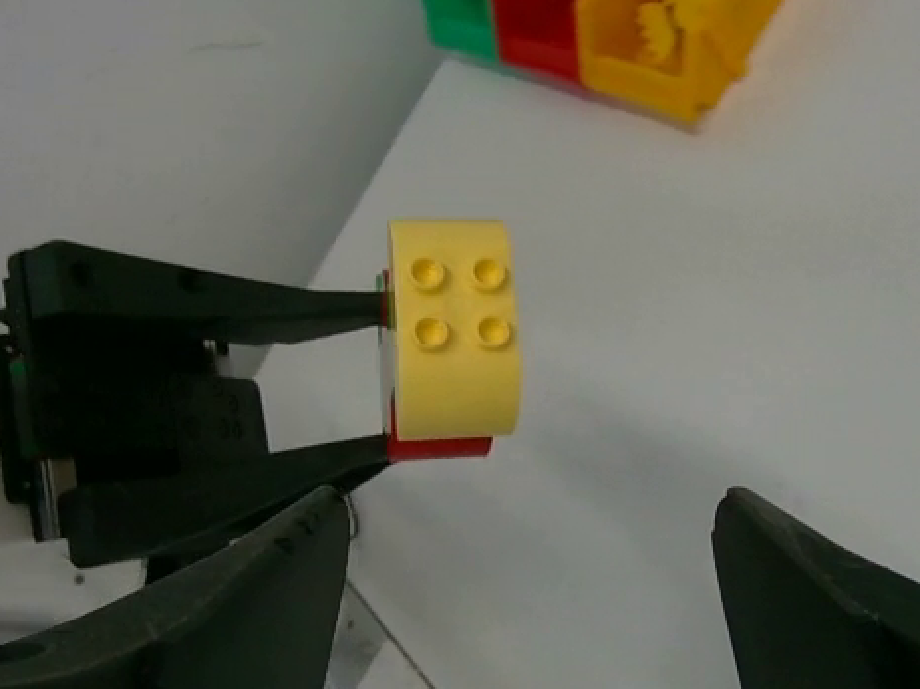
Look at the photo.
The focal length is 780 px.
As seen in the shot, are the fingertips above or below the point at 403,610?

above

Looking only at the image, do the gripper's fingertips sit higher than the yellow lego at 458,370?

no

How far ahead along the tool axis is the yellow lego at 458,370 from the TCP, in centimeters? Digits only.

5.6

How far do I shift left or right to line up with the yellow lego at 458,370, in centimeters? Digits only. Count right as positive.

-1.9

